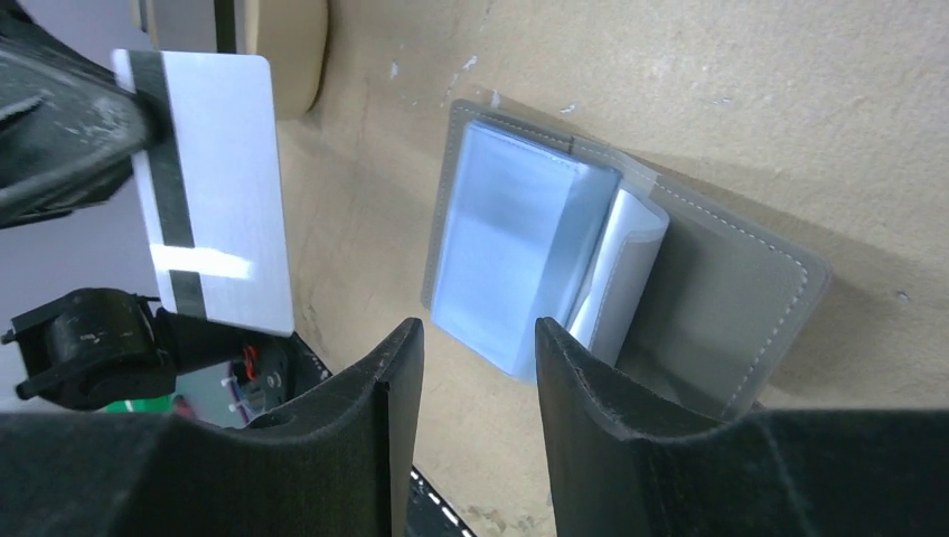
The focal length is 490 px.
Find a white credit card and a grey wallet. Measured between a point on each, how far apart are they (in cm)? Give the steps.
White credit card: at (206, 172), depth ≈ 14.7 cm
Grey wallet: at (736, 285), depth ≈ 15.3 cm
Difference in the image plane ≈ 16.8 cm
Depth difference = 15.3 - 14.7 = 0.6 cm
Straight-line distance = √(difference in the image plane² + depth difference²) = √(16.8² + 0.6²) = 16.8 cm
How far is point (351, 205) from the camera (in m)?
0.30
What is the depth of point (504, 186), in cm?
18.7
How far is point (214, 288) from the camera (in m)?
0.16
